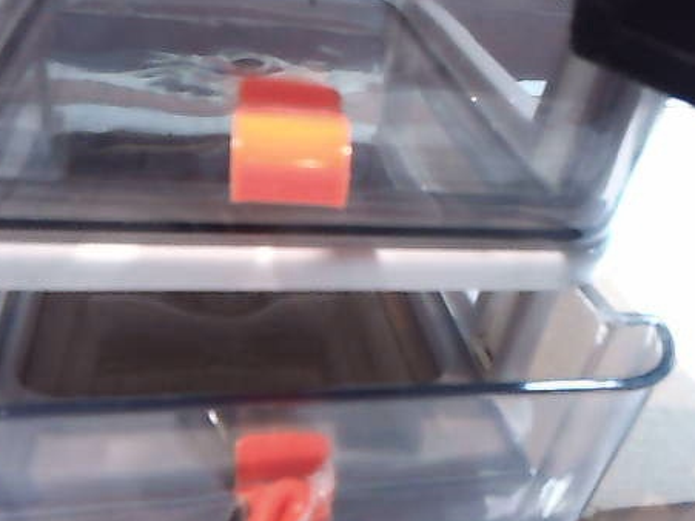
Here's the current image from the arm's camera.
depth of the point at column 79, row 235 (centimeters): 11
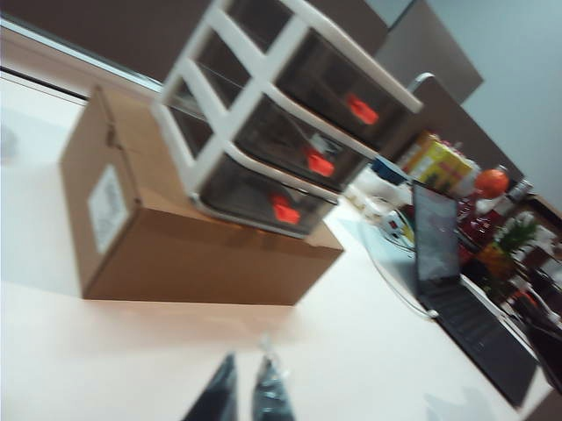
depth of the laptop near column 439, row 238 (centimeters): 83
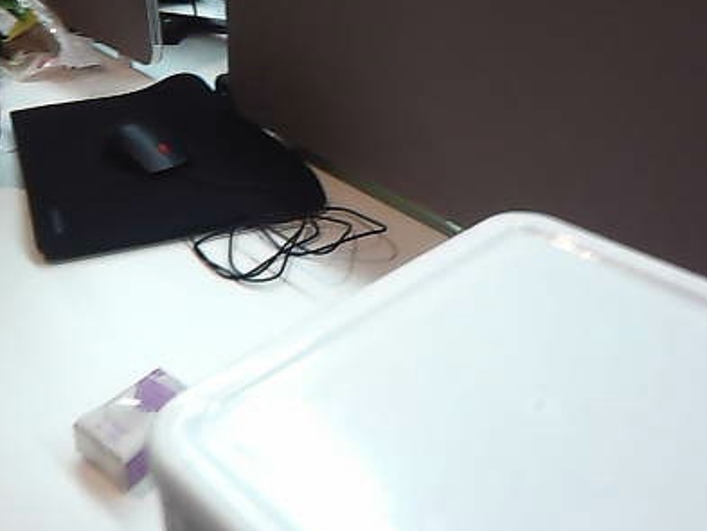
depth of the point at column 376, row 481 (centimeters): 19
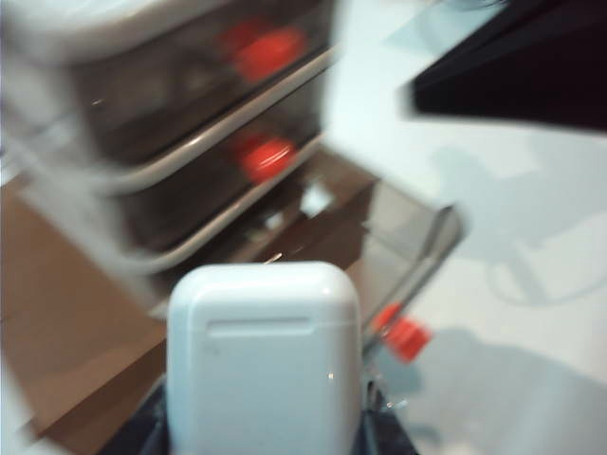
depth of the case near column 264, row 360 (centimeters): 9
